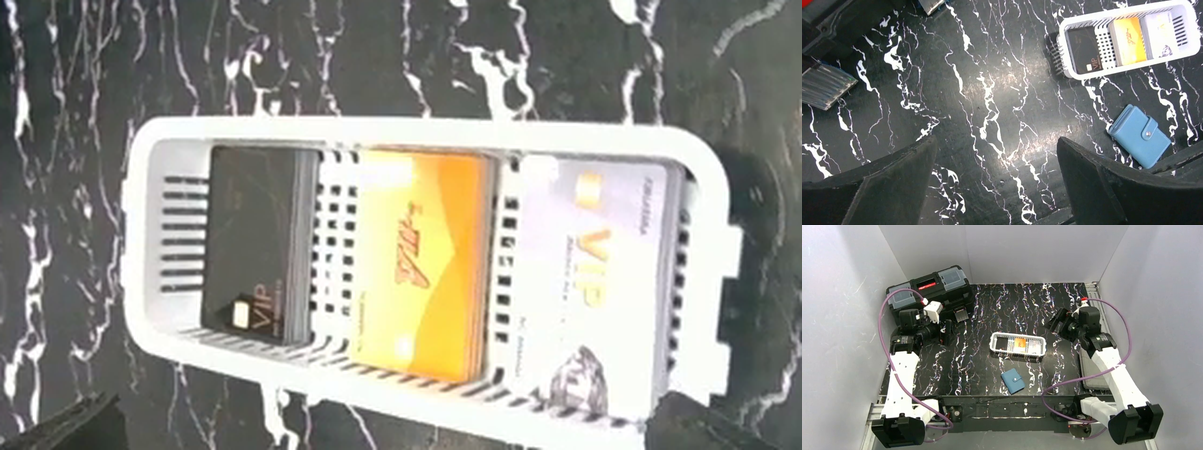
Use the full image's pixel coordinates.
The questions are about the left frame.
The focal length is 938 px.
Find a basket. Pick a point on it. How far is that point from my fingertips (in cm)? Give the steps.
Where the fingertips would meet: at (385, 407), depth ≈ 14.9 cm
Basket: at (429, 134), depth ≈ 33.3 cm
Ahead = object depth - fingertip depth = 33.3 - 14.9 = 18.4 cm
Right of the fingertips ≈ 1.4 cm
Down from the fingertips ≈ -7.3 cm
Total distance = √(ahead² + right² + down²) = √(18.4² + 1.4² + (-7.3)²) = 19.8 cm
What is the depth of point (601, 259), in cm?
31.9
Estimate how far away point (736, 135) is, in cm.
31.0
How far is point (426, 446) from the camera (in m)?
0.392
